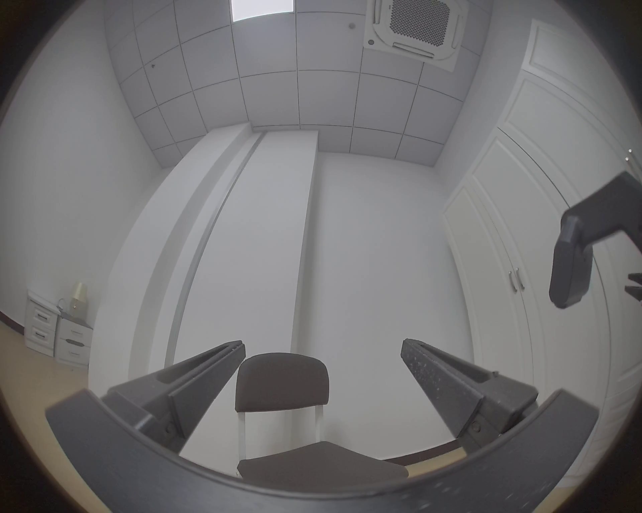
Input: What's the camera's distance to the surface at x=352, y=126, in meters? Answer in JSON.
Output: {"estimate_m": 1.67}
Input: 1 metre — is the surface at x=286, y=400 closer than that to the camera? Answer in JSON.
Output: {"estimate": true}
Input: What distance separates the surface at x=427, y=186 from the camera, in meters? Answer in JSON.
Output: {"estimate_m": 1.74}
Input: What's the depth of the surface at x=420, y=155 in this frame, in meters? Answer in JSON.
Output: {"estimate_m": 1.88}
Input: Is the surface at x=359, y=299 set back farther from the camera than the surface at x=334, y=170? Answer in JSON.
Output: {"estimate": false}
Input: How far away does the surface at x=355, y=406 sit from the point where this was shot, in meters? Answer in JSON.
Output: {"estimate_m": 0.79}
